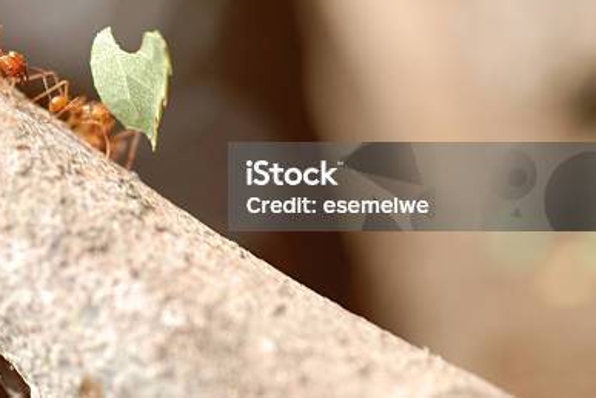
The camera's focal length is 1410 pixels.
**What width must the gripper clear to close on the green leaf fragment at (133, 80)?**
0.7 centimetres

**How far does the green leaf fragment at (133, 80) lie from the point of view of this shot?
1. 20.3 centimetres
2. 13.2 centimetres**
2.

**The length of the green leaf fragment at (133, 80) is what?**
1.2 centimetres

